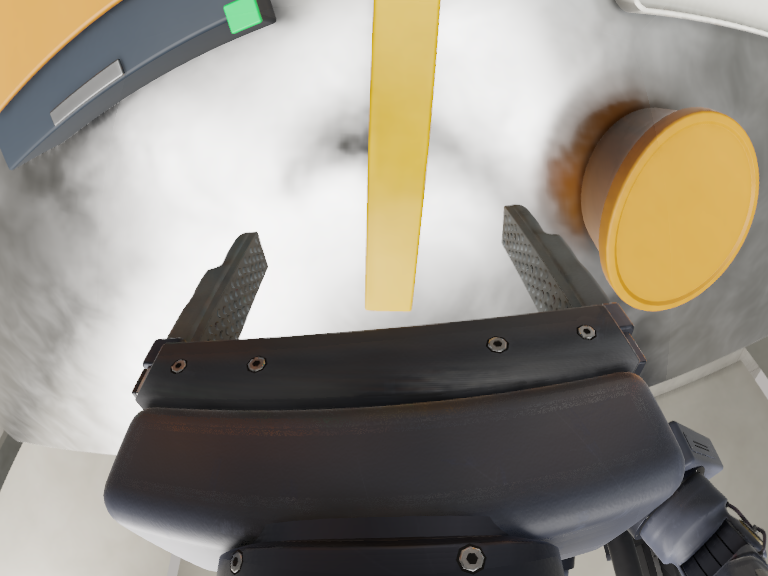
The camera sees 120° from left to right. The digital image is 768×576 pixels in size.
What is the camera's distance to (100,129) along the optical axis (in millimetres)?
156

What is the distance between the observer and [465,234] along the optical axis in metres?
0.208

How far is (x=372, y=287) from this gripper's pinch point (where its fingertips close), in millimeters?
62

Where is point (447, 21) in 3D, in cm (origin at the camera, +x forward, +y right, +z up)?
(13.8, 3.0, 12.5)

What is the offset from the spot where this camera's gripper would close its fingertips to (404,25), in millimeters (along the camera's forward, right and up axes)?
(-29, 10, 93)

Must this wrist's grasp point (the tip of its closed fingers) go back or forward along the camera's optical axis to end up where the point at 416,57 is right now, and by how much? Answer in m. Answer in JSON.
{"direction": "back", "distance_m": 0.019}

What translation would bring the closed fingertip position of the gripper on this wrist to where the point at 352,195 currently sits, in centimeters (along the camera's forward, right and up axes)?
(3.0, -1.6, 2.6)

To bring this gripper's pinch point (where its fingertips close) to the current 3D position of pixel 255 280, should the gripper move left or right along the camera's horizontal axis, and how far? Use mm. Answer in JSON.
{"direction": "left", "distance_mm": 55}

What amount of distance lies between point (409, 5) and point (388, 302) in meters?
0.166

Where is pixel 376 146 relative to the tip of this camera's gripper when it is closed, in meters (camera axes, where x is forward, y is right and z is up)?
(0.007, -0.002, 0.045)

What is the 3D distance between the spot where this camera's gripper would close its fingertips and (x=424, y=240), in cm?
5.4

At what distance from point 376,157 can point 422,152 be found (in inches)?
0.90

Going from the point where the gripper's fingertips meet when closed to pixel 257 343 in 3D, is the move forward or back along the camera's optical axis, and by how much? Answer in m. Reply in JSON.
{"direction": "back", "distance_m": 0.083}

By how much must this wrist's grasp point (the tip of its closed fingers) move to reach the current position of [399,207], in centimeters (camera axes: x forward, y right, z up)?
(2.7, 0.9, 1.9)

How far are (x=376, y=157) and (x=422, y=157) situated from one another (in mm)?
23

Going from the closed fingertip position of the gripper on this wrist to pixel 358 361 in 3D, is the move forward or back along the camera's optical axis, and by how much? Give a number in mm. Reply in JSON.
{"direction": "back", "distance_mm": 90}

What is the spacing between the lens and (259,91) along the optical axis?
156 mm

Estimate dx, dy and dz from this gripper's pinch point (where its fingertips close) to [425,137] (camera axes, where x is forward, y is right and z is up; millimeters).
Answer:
(4, 21, 49)

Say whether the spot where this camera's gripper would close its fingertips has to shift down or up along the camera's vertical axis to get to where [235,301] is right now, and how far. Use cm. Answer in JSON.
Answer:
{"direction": "down", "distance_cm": 2.9}

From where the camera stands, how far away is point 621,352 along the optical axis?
64 mm
